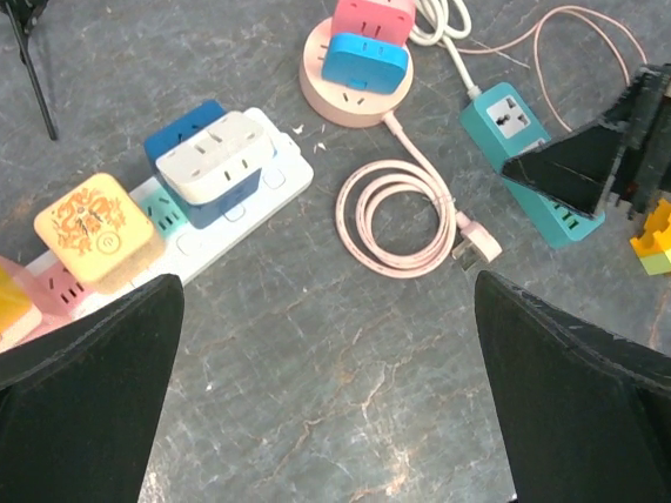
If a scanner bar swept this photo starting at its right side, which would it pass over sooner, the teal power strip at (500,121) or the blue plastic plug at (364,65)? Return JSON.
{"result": "the teal power strip"}
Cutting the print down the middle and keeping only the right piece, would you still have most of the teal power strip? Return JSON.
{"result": "yes"}
